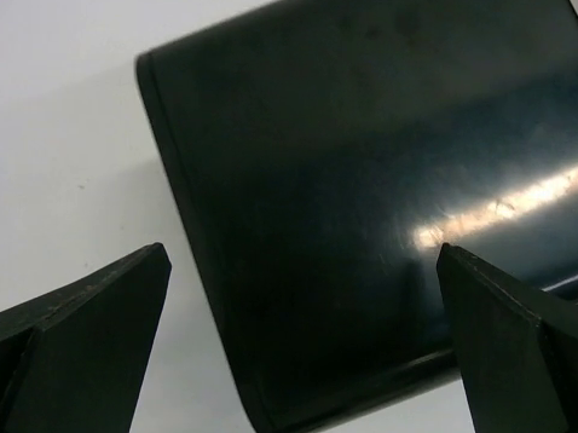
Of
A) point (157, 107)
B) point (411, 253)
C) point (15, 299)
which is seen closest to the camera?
point (411, 253)

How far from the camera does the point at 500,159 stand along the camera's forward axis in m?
0.19

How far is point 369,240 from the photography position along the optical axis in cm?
19.2

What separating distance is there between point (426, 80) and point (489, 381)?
131mm

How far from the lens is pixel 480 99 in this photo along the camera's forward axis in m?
0.19

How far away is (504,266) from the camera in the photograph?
0.18 meters

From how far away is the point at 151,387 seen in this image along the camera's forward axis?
38.2cm

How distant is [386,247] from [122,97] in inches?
12.30

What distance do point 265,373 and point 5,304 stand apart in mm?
311

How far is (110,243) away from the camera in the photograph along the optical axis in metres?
0.40

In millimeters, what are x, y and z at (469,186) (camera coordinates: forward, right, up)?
(188, 74, 12)

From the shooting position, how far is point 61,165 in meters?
0.42

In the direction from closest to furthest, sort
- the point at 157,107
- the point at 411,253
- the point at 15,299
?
the point at 411,253 → the point at 157,107 → the point at 15,299

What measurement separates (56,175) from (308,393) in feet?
1.06

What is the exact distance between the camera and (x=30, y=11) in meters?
0.44

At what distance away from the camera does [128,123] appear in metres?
0.41

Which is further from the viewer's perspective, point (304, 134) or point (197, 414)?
point (197, 414)

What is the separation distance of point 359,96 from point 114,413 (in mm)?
147

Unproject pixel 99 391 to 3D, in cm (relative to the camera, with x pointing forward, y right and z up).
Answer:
(10.9, -4.2, -3.9)

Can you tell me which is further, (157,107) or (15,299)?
(15,299)

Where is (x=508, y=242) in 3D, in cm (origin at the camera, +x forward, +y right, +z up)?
(18.3, 8.8, -1.0)

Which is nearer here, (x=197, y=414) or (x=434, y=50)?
(x=434, y=50)

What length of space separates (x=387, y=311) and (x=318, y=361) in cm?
3.4
